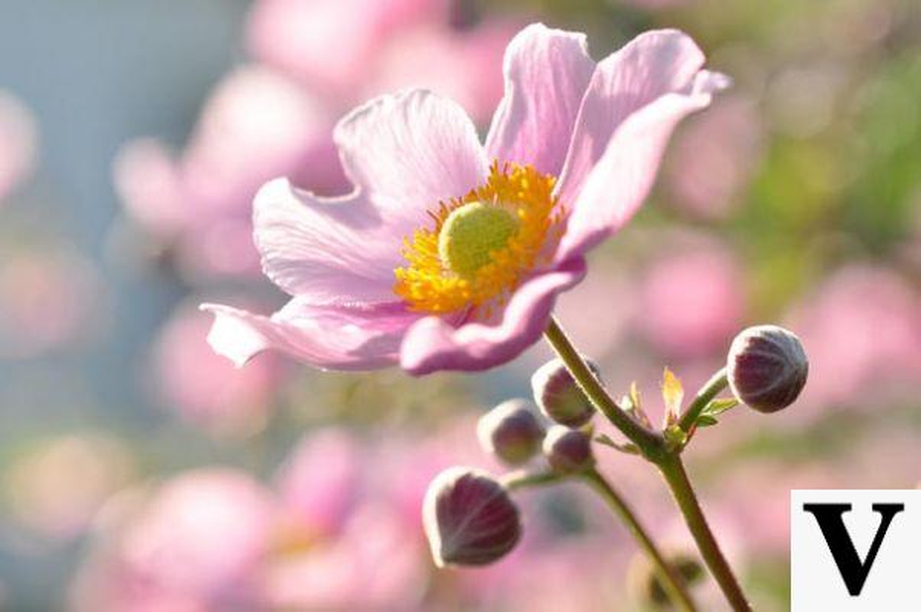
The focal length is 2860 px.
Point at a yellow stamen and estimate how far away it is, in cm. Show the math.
Position in the image: (482, 244)
Endpoints: (407, 302), (554, 182)
Apparent span = √((554 − 407)² + (302 − 182)²) = 190 px
Physical span ≈ 2.1 cm
Depth = focal length × physical span ÷ apparent span = 2860 × 2.1 ÷ 190 = 31.6 cm
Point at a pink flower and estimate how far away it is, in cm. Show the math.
Position in the image: (467, 208)
Endpoints: (233, 360), (701, 57)
Apparent span = √((701 − 233)² + (360 − 57)²) = 558 px
Physical span ≈ 6.2 cm
Depth = focal length × physical span ÷ apparent span = 2860 × 6.2 ÷ 558 = 31.8 cm
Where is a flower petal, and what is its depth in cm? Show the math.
Position in the image: (380, 204)
Endpoints: (276, 283), (459, 109)
Apparent span = √((459 − 276)² + (283 − 109)²) = 253 px
Physical span ≈ 2.9 cm
Depth = focal length × physical span ÷ apparent span = 2860 × 2.9 ÷ 253 = 32.8 cm
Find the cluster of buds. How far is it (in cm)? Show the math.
Position in the image: (568, 445)
Endpoints: (424, 519), (800, 345)
Apparent span = √((800 − 424)² + (519 − 345)²) = 414 px
Physical span ≈ 4.4 cm
Depth = focal length × physical span ÷ apparent span = 2860 × 4.4 ÷ 414 = 30.4 cm
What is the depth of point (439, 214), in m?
0.329
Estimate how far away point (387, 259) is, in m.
0.326
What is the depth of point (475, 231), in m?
0.319
